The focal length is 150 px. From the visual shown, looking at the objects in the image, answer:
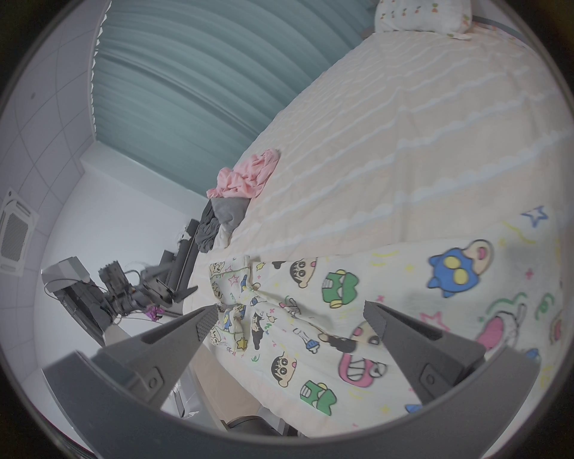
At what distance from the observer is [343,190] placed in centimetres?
22.6

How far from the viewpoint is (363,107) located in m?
0.261

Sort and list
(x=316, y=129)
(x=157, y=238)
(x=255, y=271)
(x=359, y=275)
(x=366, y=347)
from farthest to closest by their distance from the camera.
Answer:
(x=157, y=238) > (x=316, y=129) > (x=255, y=271) > (x=359, y=275) > (x=366, y=347)

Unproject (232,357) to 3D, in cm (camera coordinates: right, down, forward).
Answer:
(-12.0, 28.1, 27.0)

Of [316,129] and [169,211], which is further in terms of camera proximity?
[169,211]

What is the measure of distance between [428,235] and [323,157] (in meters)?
0.253

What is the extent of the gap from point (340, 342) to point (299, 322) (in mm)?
64

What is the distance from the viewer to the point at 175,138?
4.916 ft

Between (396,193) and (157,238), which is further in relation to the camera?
(157,238)

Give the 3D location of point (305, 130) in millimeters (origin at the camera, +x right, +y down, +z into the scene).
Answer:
(61, -321, 446)

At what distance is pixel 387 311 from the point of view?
0.068 metres

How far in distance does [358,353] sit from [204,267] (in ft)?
2.638

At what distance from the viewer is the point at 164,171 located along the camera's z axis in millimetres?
1983

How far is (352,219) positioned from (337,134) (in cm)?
21.9

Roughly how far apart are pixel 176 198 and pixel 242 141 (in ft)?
5.059

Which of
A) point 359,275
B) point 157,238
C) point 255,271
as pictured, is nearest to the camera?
point 359,275

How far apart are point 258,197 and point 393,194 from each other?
41.8 cm

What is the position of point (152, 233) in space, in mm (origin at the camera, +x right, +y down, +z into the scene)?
(-2132, 60, 1968)

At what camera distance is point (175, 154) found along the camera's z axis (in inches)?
66.98

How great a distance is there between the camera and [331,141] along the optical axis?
30.5 cm

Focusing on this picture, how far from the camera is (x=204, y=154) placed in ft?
5.698

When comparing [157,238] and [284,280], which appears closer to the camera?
[284,280]

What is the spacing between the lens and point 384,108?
21.1 centimetres
